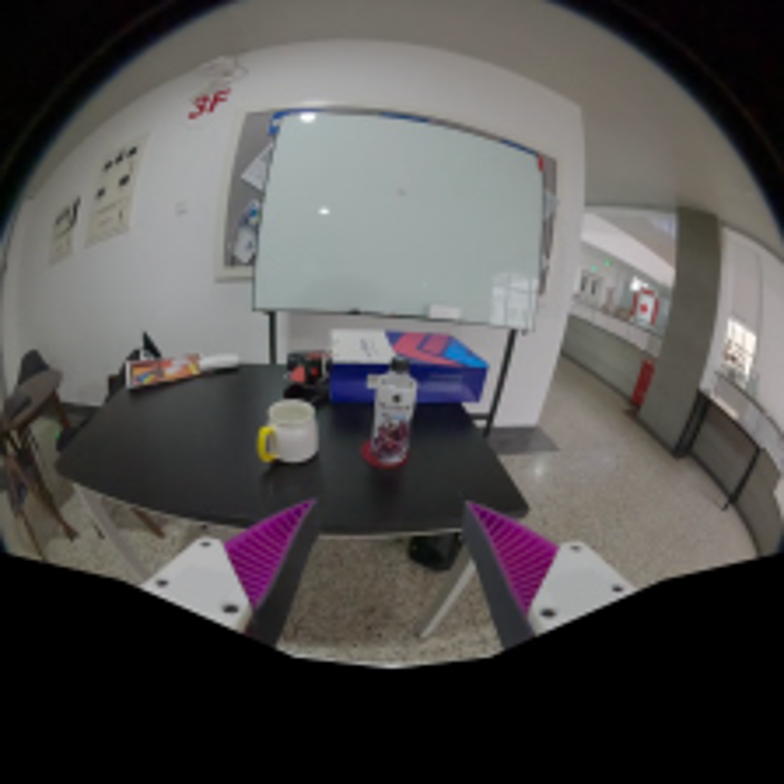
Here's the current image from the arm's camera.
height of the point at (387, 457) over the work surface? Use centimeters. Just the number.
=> 2.3
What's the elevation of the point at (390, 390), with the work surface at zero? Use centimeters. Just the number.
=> 15.1
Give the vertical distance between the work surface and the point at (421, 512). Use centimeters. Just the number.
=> 0.0
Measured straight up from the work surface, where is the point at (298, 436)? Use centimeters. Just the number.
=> 5.8
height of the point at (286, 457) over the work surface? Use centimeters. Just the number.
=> 1.5
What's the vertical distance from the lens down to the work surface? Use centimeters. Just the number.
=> 35.6
